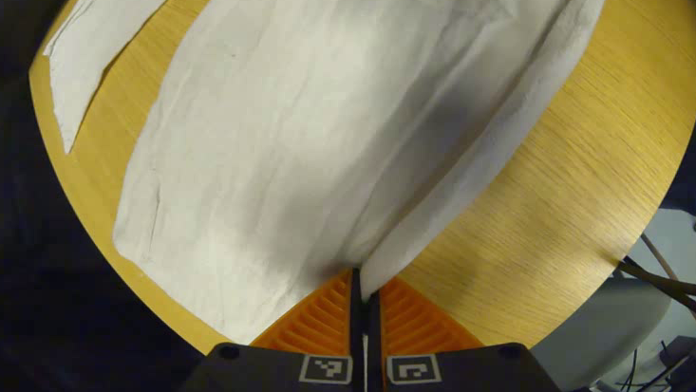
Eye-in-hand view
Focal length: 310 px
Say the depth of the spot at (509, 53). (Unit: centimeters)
11.3
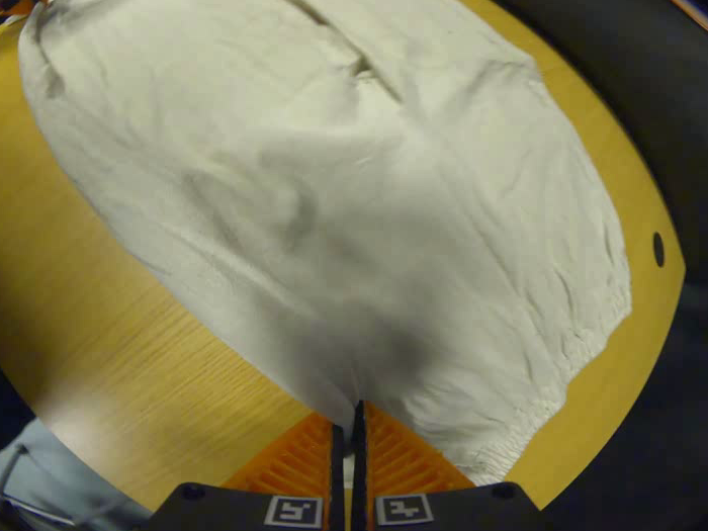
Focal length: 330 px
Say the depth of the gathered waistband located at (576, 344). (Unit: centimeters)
20.9
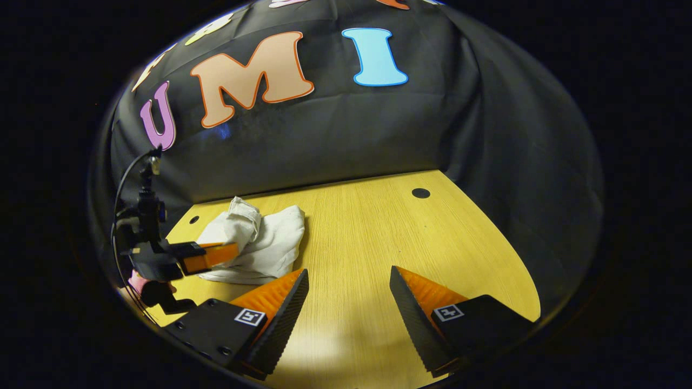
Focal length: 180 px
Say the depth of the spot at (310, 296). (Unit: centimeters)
26.6
